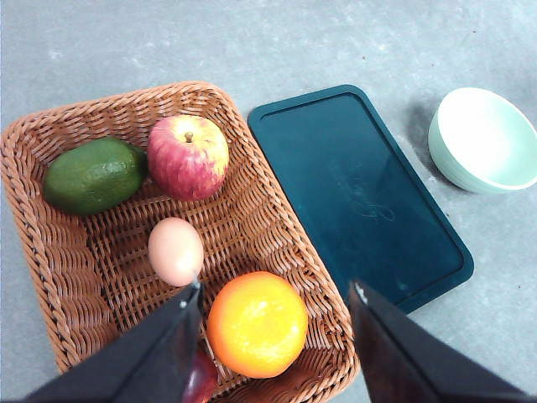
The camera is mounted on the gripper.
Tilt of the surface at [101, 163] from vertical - 70°
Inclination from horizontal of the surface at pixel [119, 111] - 73°
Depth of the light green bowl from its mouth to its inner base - 4.1cm
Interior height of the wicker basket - 5.6cm
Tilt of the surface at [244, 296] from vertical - 70°
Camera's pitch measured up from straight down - 28°
